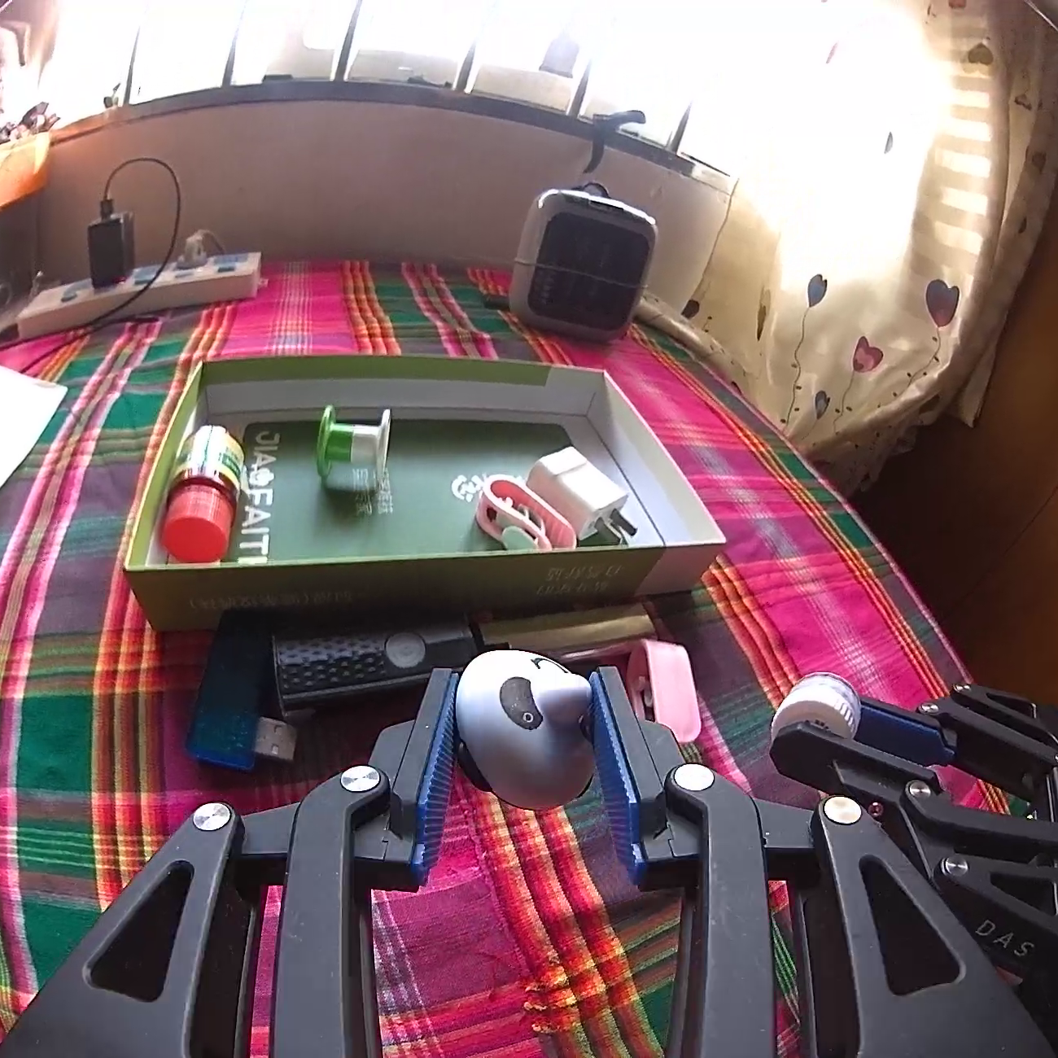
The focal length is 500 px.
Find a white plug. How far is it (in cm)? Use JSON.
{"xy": [564, 479], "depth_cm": 23.4}
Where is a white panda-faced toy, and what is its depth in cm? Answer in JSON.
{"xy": [519, 706], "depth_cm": 10.8}
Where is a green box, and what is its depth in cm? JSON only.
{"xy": [564, 405], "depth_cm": 31.0}
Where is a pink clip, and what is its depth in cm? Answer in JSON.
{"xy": [505, 501], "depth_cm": 22.0}
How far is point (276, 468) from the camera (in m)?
0.22
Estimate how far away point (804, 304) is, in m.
0.49
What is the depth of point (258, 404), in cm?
24.2
